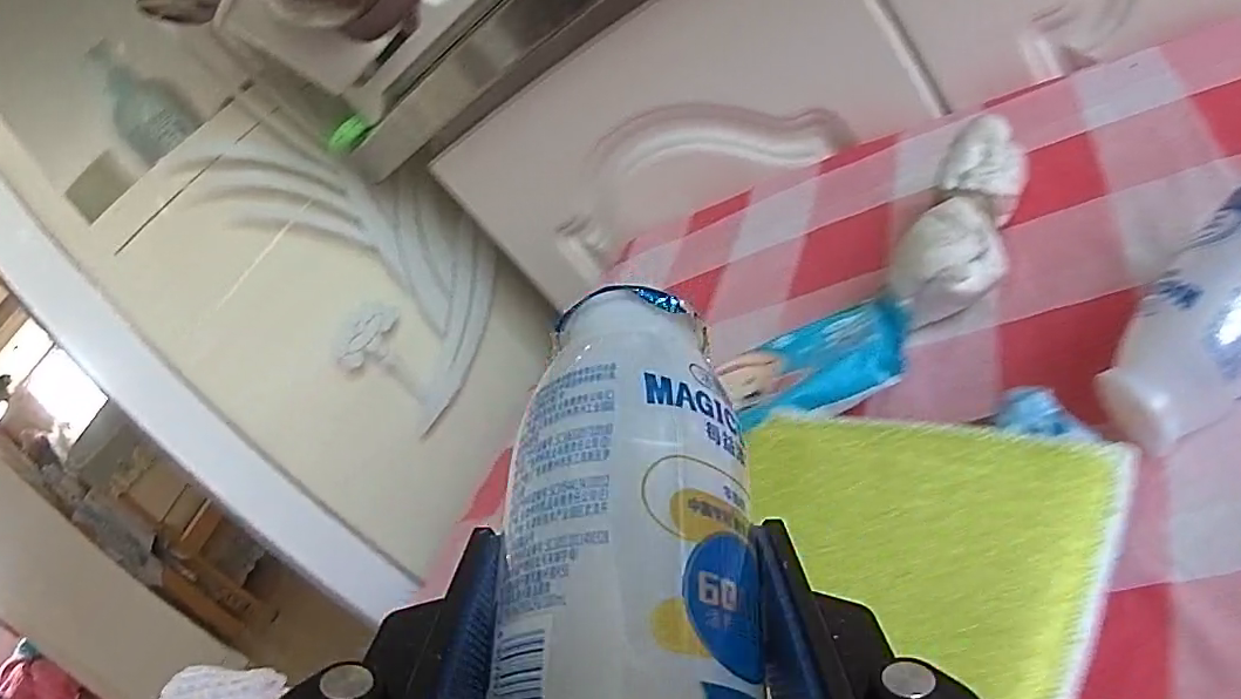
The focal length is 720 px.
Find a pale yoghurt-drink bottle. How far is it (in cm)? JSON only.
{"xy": [628, 571], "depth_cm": 9.3}
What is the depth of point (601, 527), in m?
0.097
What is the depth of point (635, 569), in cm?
9.3
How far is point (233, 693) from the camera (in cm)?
26.8
